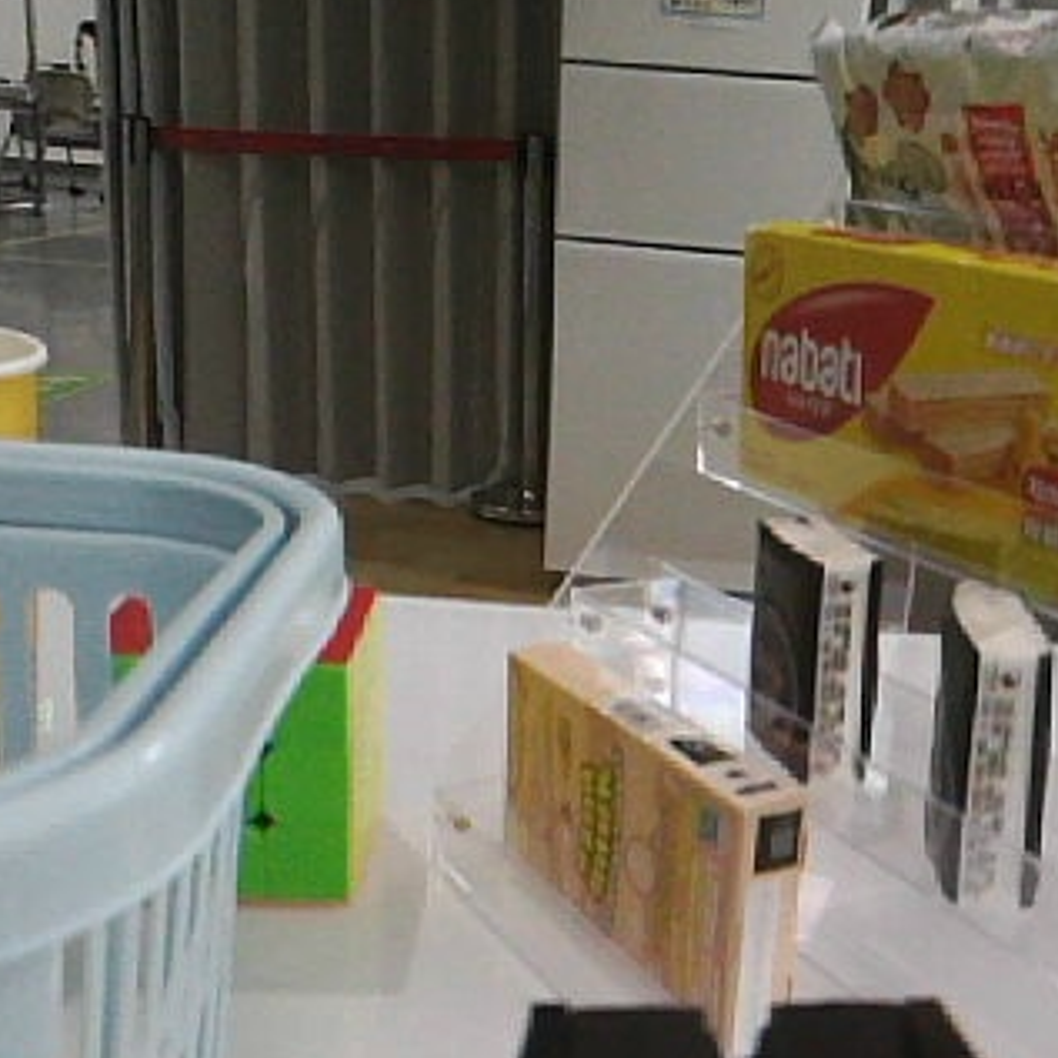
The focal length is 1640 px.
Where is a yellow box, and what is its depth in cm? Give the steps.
Location: (1019, 418)
Opposite edges: (959, 564), (1004, 256)
Size in pixels = √((1004 - 959)² + (564 - 256)²) = 311 px
Physical size ≈ 9.4 cm
Depth = focal length × physical size / size in pixels = 1640 × 9.4 / 311 = 49.6 cm
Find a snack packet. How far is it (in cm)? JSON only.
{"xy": [1046, 135], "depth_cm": 50.1}
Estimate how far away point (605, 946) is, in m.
0.549
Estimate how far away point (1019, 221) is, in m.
0.533
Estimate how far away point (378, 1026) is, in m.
0.512
